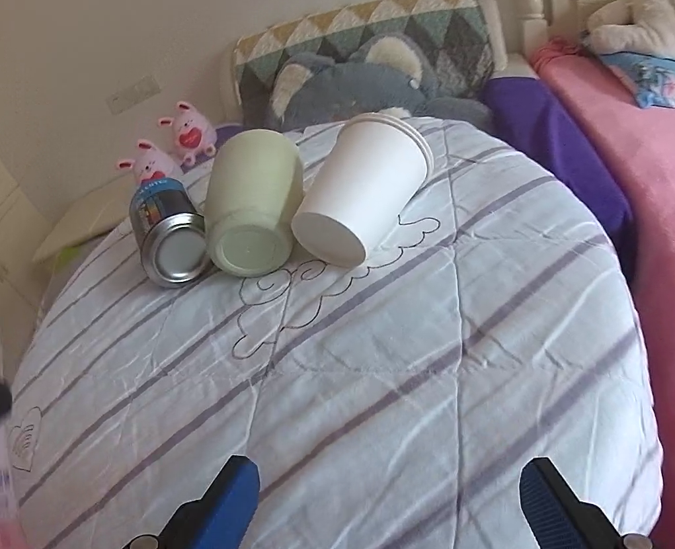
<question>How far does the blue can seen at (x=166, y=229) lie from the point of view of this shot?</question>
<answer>29.1 centimeters</answer>
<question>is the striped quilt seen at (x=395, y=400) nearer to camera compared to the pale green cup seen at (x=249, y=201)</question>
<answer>Yes</answer>
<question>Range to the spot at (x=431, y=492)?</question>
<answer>14.8 centimeters</answer>
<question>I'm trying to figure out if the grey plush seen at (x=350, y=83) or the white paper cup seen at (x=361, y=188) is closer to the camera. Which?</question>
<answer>The white paper cup</answer>
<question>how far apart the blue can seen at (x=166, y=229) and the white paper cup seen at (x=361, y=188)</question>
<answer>15.1 centimeters</answer>
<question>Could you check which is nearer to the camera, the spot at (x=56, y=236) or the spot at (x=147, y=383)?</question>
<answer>The spot at (x=147, y=383)</answer>
